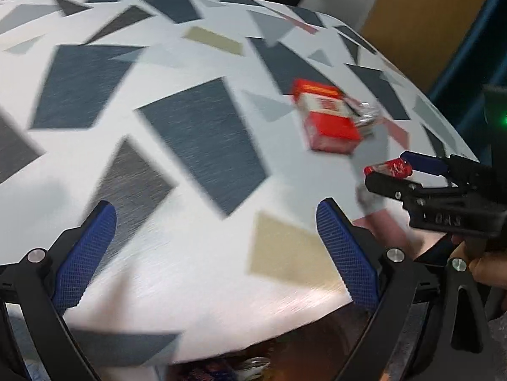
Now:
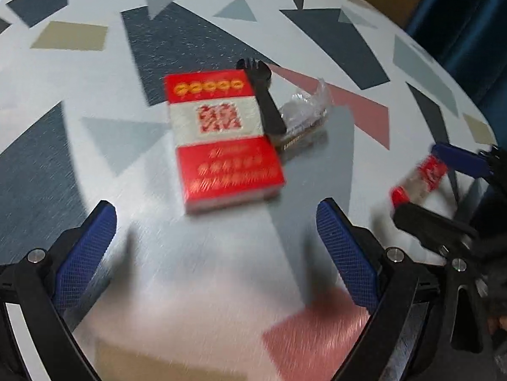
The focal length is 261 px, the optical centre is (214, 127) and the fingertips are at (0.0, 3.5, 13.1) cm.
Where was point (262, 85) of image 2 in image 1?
[343, 98]
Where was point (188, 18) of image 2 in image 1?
[291, 54]
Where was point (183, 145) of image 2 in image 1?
[314, 111]
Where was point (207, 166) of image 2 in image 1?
[326, 124]
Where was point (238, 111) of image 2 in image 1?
[336, 104]
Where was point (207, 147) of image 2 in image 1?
[326, 115]
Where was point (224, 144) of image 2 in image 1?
[334, 116]
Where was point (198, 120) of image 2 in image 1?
[320, 102]
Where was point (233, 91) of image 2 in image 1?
[333, 95]
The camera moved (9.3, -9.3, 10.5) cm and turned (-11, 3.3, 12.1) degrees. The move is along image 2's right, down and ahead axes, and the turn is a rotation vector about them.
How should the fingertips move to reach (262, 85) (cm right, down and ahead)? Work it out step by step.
Match in image 1: (343, 98)
Lens distortion: too large to triangulate
Depth ~ 17.8 cm
Right of the camera = (x - centre x) * depth / focal length = (262 - 214) * 17.8 / 261 = 3.3 cm
Down from the camera = (y - centre y) * depth / focal length = (85 - 127) * 17.8 / 261 = -2.9 cm
Offset = (right, down, depth) - fingertips = (3.3, -2.9, 17.8) - (0.0, 3.5, 13.1) = (3.3, -6.4, 4.7) cm
Between the fingers? no
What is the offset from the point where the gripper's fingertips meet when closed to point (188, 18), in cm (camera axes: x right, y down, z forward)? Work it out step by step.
Match in image 1: (291, 54)
Lens distortion: too large to triangulate
Depth ~ 25.4 cm
Right of the camera ~ -2.7 cm
Down from the camera ~ -11.3 cm
Offset = (right, down, depth) - fingertips = (-2.7, -11.3, 25.4) - (0.0, 3.5, 13.1) = (-2.7, -14.8, 12.3) cm
Between the fingers? no
